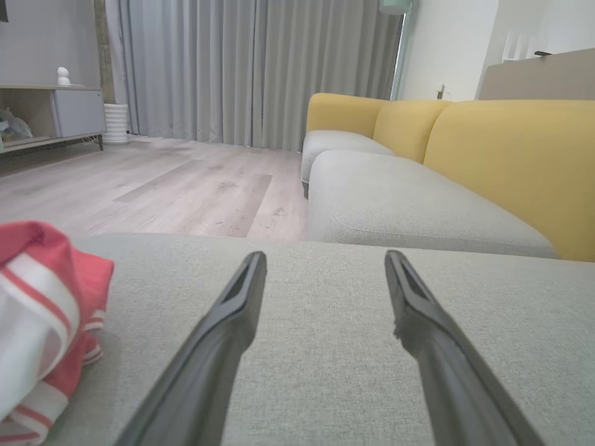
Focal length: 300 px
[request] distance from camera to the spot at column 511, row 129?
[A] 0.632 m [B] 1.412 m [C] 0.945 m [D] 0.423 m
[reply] [C] 0.945 m
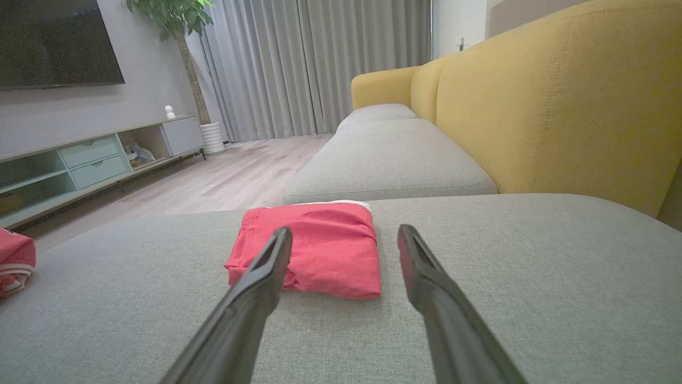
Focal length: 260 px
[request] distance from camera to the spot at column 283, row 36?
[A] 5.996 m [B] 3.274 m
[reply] [B] 3.274 m
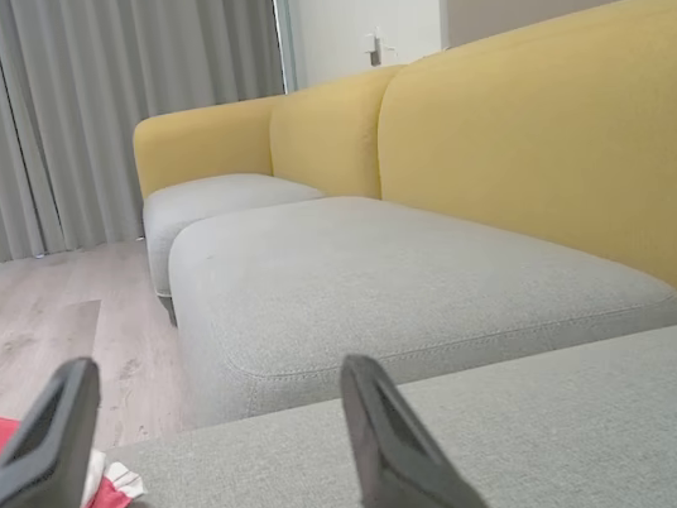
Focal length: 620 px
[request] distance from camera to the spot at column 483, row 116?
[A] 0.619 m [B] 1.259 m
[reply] [B] 1.259 m
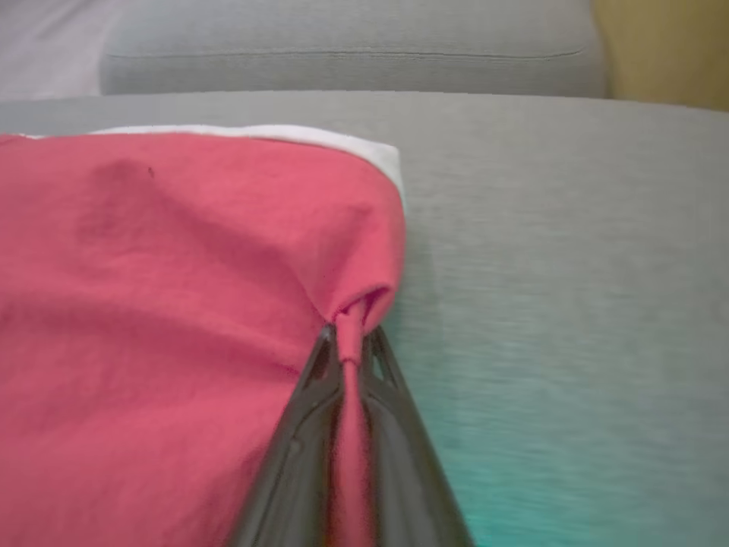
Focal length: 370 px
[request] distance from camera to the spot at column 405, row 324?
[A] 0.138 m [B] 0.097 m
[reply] [A] 0.138 m
